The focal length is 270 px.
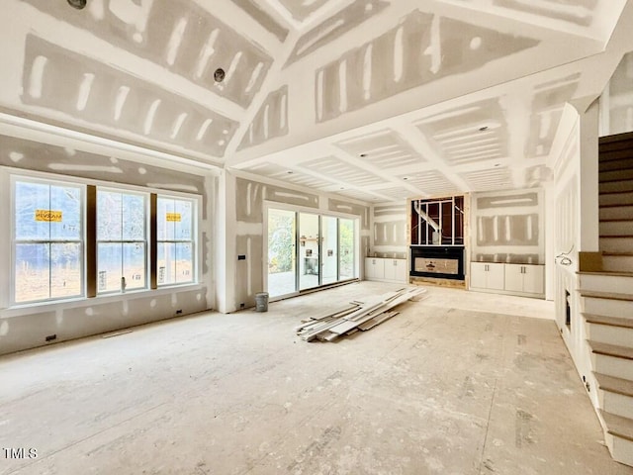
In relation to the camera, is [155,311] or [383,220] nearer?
[155,311]

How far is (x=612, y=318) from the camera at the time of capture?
7.37ft

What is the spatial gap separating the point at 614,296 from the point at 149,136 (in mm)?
5584

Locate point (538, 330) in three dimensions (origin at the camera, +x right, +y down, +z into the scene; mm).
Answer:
(3506, 1460, 4285)

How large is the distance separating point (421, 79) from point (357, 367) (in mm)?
3198

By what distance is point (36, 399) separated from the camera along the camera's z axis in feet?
7.96

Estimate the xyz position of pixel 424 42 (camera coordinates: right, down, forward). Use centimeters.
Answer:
(111, -200, 278)

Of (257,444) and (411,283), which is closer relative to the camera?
(257,444)

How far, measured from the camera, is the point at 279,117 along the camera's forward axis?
413 cm

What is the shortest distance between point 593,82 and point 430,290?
616 cm

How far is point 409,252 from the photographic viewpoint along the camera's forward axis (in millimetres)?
8938

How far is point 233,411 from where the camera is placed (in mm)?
2246

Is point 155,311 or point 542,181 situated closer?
point 155,311

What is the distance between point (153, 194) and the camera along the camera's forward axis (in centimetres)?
463

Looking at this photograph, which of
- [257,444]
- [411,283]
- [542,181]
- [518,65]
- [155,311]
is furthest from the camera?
[411,283]

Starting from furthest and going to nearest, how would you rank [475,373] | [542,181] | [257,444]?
[542,181], [475,373], [257,444]

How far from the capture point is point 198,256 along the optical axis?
207 inches

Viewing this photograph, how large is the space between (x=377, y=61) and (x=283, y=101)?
1.51 meters

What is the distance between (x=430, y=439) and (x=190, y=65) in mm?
4507

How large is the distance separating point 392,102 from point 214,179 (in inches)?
148

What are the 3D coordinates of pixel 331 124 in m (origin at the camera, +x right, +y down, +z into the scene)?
(0.20, -1.51, 3.62)

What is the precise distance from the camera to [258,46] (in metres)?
3.54

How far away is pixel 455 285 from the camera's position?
8055mm
